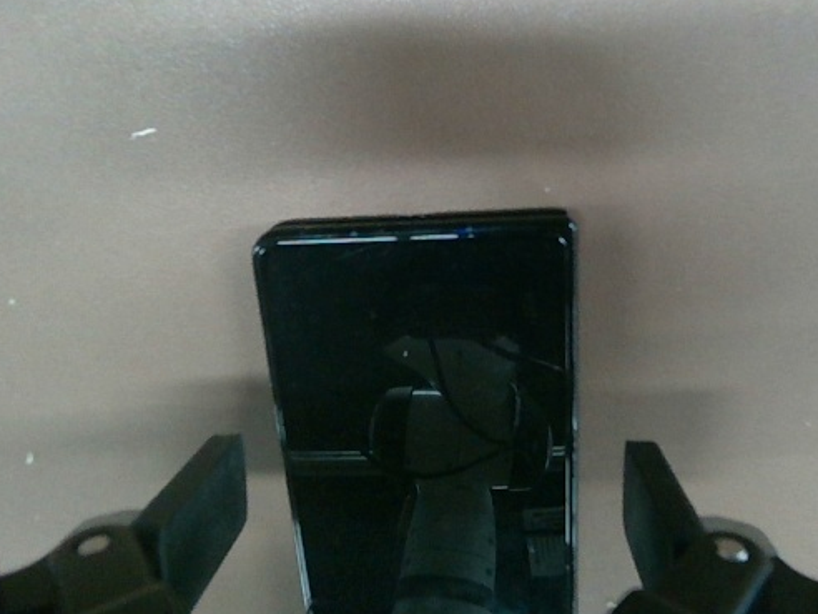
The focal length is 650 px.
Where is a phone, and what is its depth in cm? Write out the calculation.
Location: (421, 330)
Edges: (276, 415), (575, 413)
Size in pixels = sqrt((575 - 276)^2 + (415 - 413)^2) = 299 px
Real size: about 7.0 cm
Distance = focal length * real size / size in pixels = 650 * 7.0 / 299 = 15.2 cm
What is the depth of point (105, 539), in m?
0.107
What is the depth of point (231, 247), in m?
0.147
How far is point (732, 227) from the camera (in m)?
0.148
